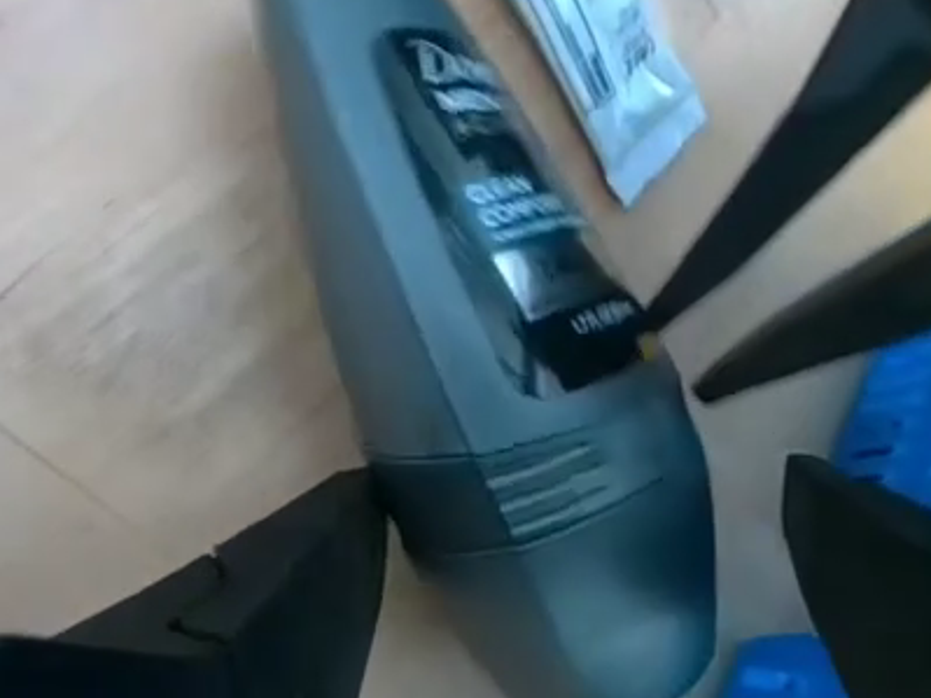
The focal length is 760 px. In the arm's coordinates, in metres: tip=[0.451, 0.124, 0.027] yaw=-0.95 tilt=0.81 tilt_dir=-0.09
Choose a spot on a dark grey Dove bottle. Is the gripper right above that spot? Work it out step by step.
Dark grey Dove bottle: at (465, 323)
Spot straight below the gripper: (589, 482)
Gap right in the image ≈ -0.027 m
Gap up in the image ≈ 0.017 m
Image right, in the arm's axes = (cos(yaw), sin(yaw)) = (cos(-0.95), sin(-0.95)) = (0.582, -0.813)
Image up, in the arm's axes = (-sin(yaw), cos(yaw)) = (0.813, 0.582)
Move = gap right · image right + gap up · image up = -0.027 · (0.582, -0.813) + 0.017 · (0.813, 0.582) = (-0.002, 0.032) m
New position = tip + move = (0.451, 0.124) + (-0.002, 0.032) = (0.449, 0.156) m
Distance to move = √((-0.002)² + 0.032²) = 0.032 m
Lined up (within 0.02 m)? 0.032 ≥ 0.02, so no
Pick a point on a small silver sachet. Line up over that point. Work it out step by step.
Small silver sachet: at (582, 29)
Spot straight below the gripper: (589, 482)
Gap right in the image ≈ 0.009 m
Gap up in the image ≈ 0.085 m
Image right, in the arm's axes = (cos(yaw), sin(yaw)) = (cos(-0.95), sin(-0.95)) = (0.582, -0.813)
Image up, in the arm's axes = (-sin(yaw), cos(yaw)) = (0.813, 0.582)
Move = gap right · image right + gap up · image up = 0.009 · (0.582, -0.813) + 0.085 · (0.813, 0.582) = (0.074, 0.042) m
New position = tip + move = (0.451, 0.124) + (0.074, 0.042) = (0.525, 0.166) m
Distance to move = √(0.074² + 0.042²) = 0.085 m
Lined up already (within 0.02 m)? 0.085 ≥ 0.02, so no
